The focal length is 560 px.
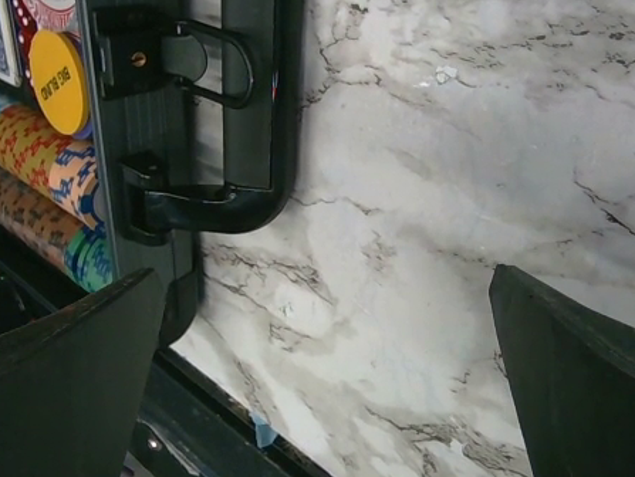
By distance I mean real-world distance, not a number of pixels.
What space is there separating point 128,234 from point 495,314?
161mm

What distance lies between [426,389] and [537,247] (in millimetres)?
83

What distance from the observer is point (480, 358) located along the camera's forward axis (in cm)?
20.1

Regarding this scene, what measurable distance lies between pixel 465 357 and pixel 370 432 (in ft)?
0.25

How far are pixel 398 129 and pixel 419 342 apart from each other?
0.276ft

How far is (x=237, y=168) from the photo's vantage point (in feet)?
0.71

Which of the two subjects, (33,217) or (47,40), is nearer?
(47,40)

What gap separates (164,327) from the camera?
11.22 inches

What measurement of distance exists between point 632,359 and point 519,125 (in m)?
0.09

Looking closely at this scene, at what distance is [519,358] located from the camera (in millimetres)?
122

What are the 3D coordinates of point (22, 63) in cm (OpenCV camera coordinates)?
(-15.8, -9.4, 30.1)

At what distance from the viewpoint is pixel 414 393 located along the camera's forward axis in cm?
23.0

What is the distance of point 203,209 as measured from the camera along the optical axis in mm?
228

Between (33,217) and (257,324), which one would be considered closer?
(257,324)

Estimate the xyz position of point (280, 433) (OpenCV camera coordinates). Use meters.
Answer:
(-0.020, 0.106, 0.311)

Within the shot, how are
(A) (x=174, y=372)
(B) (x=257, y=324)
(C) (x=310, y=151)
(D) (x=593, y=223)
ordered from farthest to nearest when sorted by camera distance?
(A) (x=174, y=372) → (B) (x=257, y=324) → (C) (x=310, y=151) → (D) (x=593, y=223)

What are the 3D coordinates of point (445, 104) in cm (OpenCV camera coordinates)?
(4.0, -4.2, 17.1)

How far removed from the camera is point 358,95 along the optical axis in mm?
192

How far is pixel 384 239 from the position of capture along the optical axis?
8.23 inches

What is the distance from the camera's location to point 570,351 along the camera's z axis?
0.308 feet

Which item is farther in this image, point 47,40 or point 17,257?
point 17,257

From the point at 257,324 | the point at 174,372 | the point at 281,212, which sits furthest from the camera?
the point at 174,372

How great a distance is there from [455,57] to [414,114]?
2.4 cm
